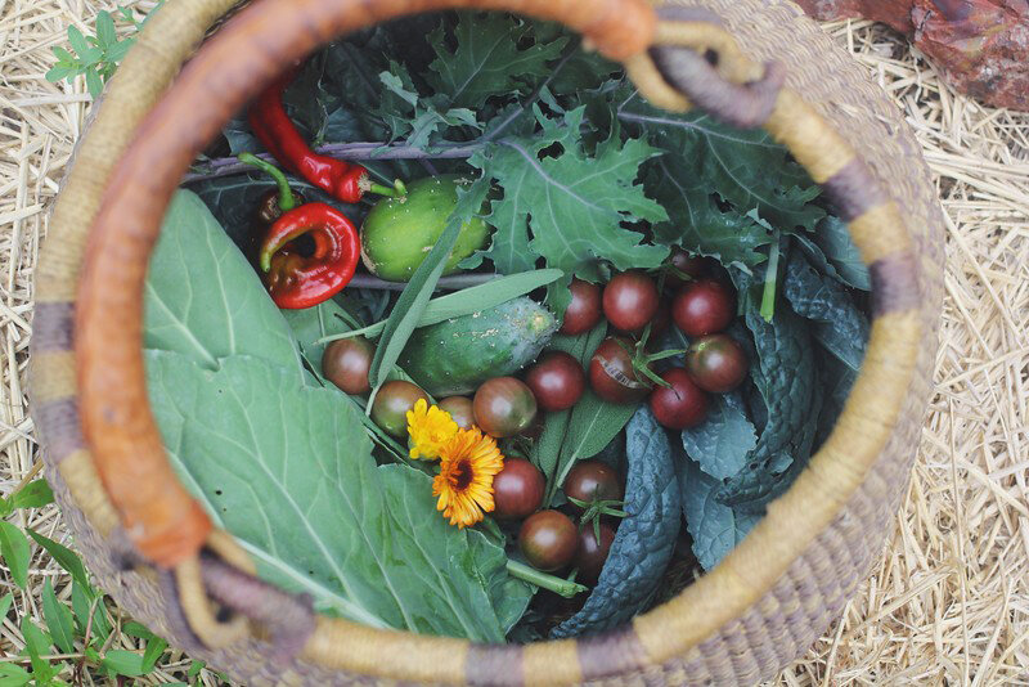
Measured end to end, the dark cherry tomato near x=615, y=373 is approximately twenty-nine millimetres.
